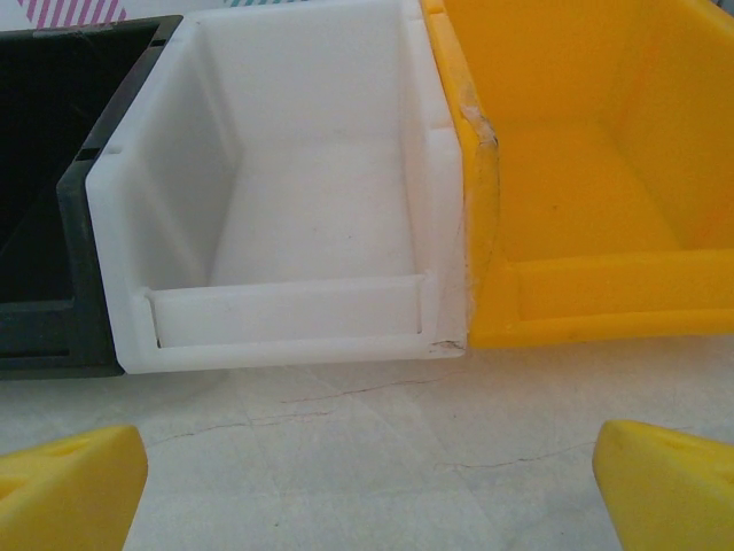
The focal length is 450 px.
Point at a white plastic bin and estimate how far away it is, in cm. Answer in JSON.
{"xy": [273, 188], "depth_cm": 25.9}
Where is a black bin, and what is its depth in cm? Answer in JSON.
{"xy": [70, 80], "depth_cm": 24.7}
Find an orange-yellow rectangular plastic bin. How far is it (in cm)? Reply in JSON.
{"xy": [592, 108], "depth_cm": 27.2}
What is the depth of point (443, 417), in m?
0.166
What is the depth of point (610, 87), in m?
0.262
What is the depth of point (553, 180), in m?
0.244
